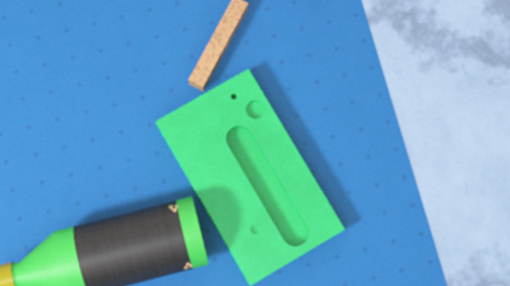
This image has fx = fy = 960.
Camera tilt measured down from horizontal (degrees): 81
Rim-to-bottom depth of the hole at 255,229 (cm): 0.3
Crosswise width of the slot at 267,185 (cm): 2.6
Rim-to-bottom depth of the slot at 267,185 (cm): 1.4
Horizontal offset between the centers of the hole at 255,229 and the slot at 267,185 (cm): 4.3
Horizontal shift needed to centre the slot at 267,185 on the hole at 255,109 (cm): 7.5
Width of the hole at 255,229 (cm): 0.9
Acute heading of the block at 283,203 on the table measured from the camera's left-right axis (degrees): 60
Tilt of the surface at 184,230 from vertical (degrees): 88
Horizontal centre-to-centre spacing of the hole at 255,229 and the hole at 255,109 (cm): 11.5
